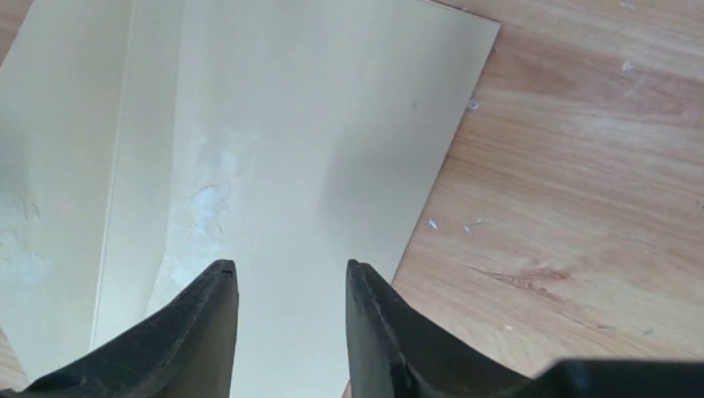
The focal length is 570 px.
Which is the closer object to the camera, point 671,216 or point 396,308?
point 396,308

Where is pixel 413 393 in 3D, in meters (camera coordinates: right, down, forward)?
(0.007, 0.023, 0.067)

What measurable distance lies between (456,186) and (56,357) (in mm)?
198

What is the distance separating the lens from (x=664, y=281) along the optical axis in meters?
0.180

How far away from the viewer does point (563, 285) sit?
0.612 ft

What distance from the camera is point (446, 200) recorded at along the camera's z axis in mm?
184

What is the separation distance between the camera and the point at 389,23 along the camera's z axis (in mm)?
166

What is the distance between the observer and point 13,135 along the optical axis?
20.5cm

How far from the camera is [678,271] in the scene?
17.7 cm

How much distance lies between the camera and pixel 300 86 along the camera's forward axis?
0.179m

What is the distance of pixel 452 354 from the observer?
0.285 feet

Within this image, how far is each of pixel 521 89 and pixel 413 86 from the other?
30mm

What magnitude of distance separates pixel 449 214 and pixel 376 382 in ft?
0.334

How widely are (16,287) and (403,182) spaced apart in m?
0.162

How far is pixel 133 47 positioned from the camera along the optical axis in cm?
18.5

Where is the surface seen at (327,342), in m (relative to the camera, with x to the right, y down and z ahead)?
(-0.010, 0.054, 0.215)

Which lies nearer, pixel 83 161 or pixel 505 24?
pixel 505 24

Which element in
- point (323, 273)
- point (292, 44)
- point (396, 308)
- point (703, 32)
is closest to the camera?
point (396, 308)

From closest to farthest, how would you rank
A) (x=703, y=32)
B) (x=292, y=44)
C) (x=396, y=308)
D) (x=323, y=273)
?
1. (x=396, y=308)
2. (x=703, y=32)
3. (x=292, y=44)
4. (x=323, y=273)

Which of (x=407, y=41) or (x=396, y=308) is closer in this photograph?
(x=396, y=308)

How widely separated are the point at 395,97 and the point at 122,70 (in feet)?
0.307

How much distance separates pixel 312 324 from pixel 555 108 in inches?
4.41

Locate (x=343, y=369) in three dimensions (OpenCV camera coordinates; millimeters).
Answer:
(-4, 65, 218)
